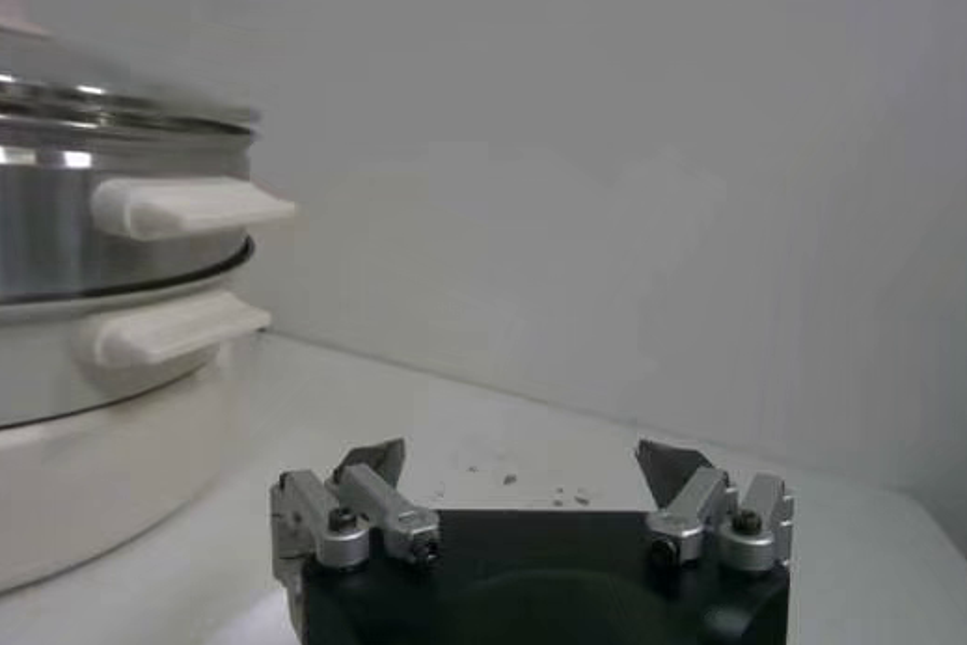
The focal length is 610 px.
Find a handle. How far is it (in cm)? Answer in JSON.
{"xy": [142, 209], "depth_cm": 25.2}
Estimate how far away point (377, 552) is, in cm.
14.7
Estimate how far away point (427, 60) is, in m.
0.56
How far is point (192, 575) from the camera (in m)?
0.32
